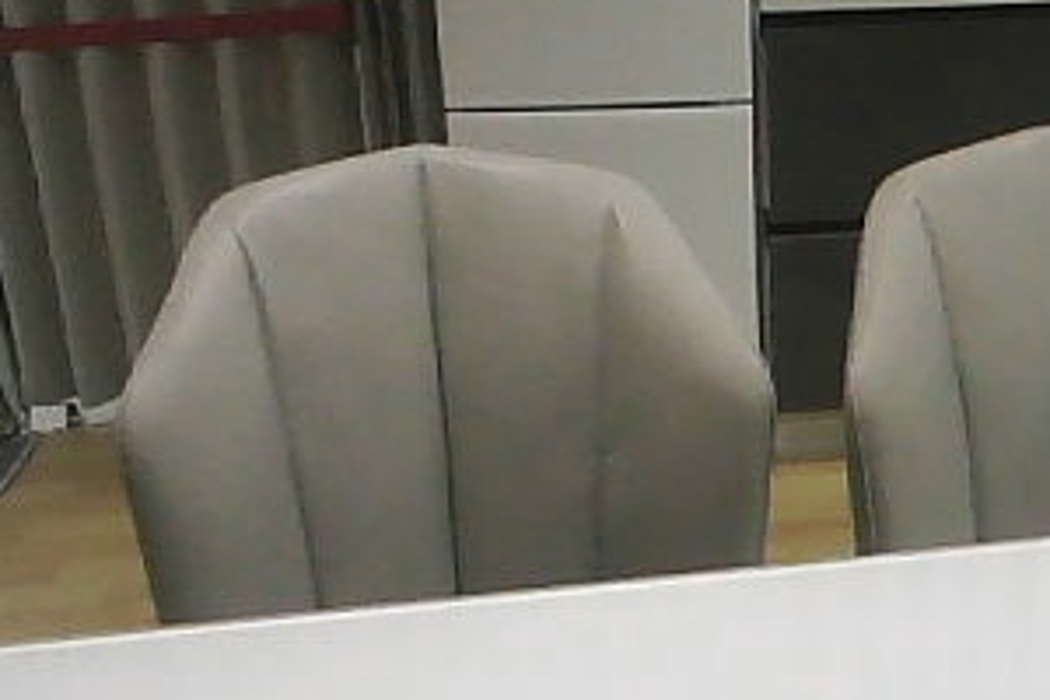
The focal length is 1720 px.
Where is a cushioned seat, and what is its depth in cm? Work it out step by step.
Position in the image: (435, 369)
Edge pixels: (125, 403), (741, 339)
Apparent size = √((741 − 125)² + (403 − 339)²) = 619 px
Actual size ≈ 41.6 cm
Depth = focal length × actual size / apparent size = 1720 × 41.6 / 619 = 115.6 cm
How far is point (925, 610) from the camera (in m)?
0.89
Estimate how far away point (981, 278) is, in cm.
132.1
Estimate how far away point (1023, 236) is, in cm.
133.9
